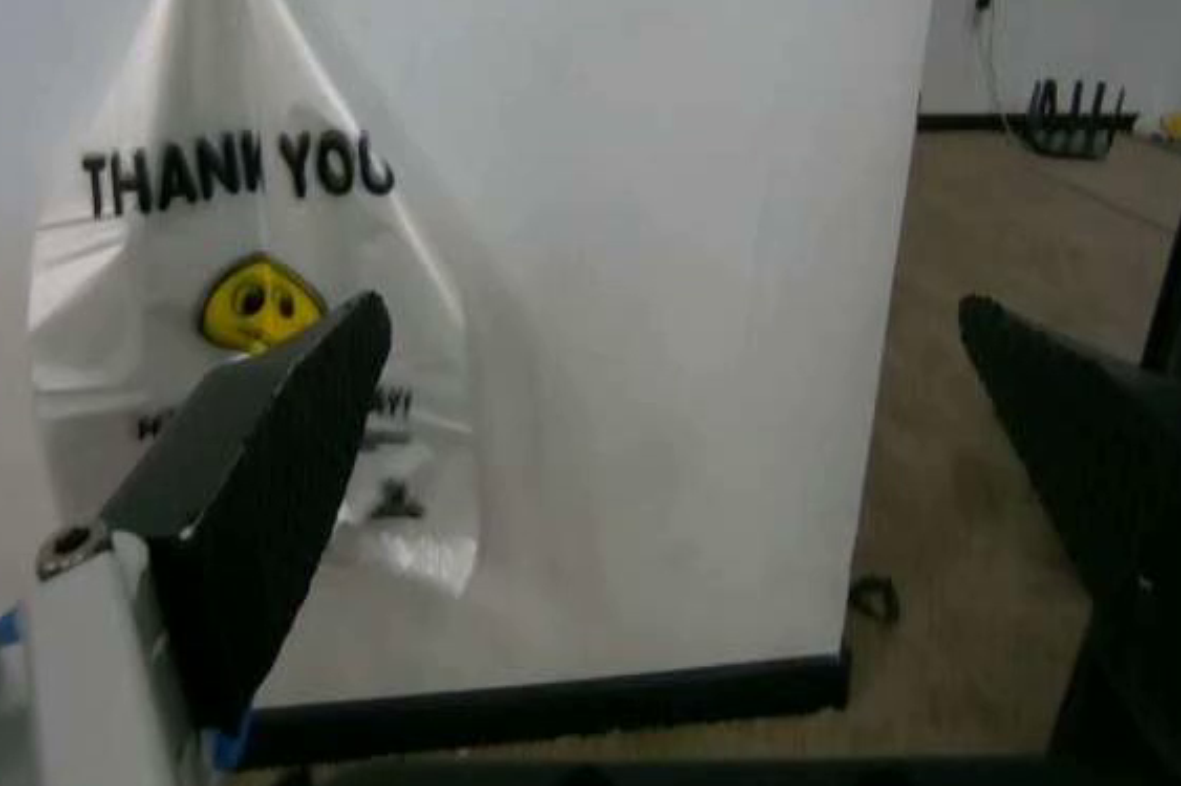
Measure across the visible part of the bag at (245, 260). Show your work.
Actual size: about 27.0 cm
Endpoints: (32, 274), (430, 249)
Size in pixels = sqrt((430 - 32)^2 + (274 - 249)^2) = 399 px
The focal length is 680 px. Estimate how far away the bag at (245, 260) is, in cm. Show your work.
Depth = focal length * actual size / size in pixels = 680 * 27.0 / 399 = 46.0 cm
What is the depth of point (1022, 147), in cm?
268.5
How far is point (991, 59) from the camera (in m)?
2.67
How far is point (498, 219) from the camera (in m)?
0.52
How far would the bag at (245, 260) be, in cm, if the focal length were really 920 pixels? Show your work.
Depth = focal length * actual size / size in pixels = 920 * 27.0 / 399 = 62.3 cm
